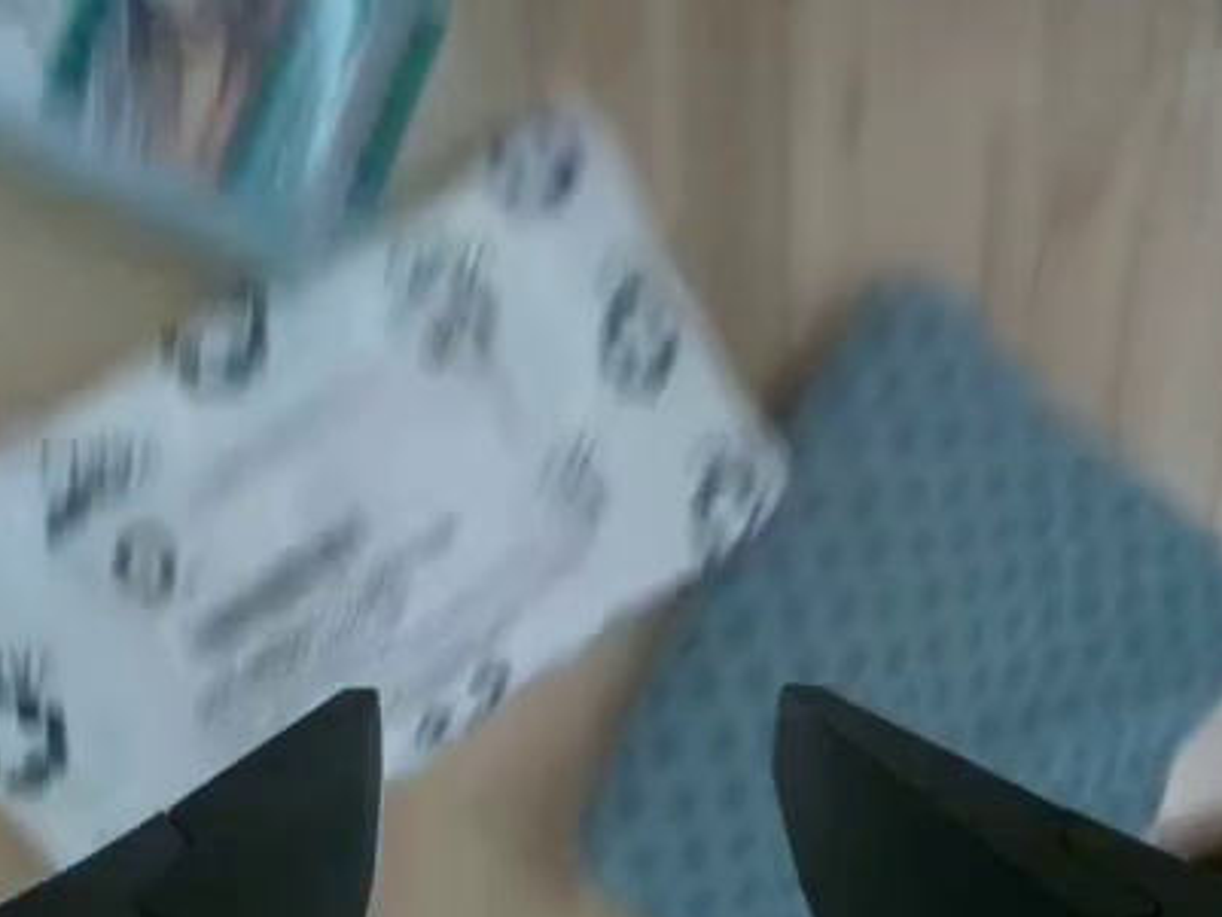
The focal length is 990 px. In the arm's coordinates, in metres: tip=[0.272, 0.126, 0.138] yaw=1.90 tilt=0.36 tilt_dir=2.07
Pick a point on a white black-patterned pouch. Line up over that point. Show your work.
White black-patterned pouch: at (303, 580)
Where the gripper would land: (346, 494)
Gap right in the picture ≈ -0.010 m
Gap up in the picture ≈ -0.018 m
Picture right, in the arm's axes = (cos(yaw), sin(yaw)) = (cos(1.90), sin(1.90)) = (-0.323, 0.946)
Picture up, in the arm's axes = (-sin(yaw), cos(yaw)) = (-0.946, -0.323)
Move = gap right × picture right + gap up × picture up = -0.010 × (-0.323, 0.946) + (-0.018) × (-0.946, -0.323) = (0.020, -0.004) m
New position = tip + move = (0.272, 0.126) + (0.020, -0.004) = (0.292, 0.122) m
Distance to move = √(0.020² + (-0.004)²) = 0.02040 m
Already lined up (within 0.02 m)? 0.02040 ≥ 0.02, so no
